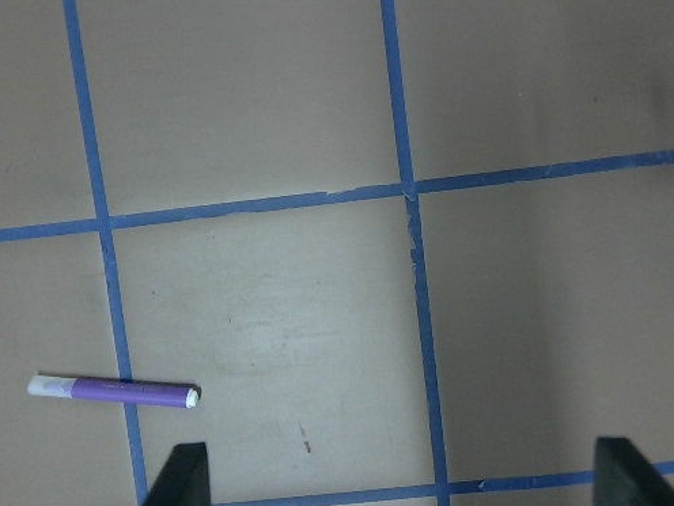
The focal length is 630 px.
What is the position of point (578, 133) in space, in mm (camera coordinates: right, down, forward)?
(180, -89, 463)

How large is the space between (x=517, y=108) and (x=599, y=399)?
0.762 feet

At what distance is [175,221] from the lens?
492 millimetres

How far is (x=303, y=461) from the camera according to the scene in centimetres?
51.0

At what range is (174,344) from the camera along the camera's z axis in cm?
50.4

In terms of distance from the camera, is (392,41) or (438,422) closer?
(392,41)

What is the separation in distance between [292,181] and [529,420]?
0.856 feet

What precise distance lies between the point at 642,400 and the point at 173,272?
0.376 metres

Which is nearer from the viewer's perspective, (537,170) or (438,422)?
(537,170)

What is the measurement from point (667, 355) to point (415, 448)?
0.677 feet

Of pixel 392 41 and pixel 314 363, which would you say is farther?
pixel 314 363

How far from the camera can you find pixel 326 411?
0.503 m

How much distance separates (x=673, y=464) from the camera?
49.0 cm

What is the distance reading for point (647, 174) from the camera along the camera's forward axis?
463 millimetres

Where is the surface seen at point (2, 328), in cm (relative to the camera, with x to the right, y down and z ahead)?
(-26.8, 6.0, 51.2)

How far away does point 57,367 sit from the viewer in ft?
1.683

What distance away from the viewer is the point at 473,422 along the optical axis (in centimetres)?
49.7

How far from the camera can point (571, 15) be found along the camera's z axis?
1.485 feet

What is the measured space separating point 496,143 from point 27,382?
416 mm

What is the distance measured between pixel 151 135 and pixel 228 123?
61 mm

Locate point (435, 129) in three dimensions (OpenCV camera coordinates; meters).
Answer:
(0.074, -0.093, 0.470)
